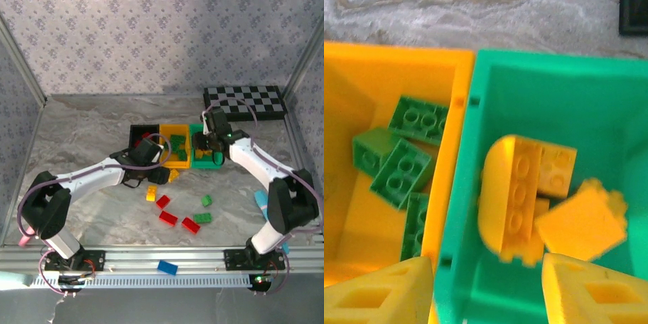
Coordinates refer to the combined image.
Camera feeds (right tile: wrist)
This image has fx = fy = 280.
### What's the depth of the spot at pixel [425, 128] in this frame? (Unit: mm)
About 221 millimeters

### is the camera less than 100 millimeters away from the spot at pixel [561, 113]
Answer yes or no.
No

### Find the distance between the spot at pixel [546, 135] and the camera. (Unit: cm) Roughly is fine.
About 23 centimeters

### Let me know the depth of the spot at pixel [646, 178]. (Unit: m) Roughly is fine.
About 0.17 meters

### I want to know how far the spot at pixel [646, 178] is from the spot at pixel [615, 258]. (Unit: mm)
About 67 millimeters

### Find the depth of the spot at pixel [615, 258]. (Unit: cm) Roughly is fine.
About 20 centimeters

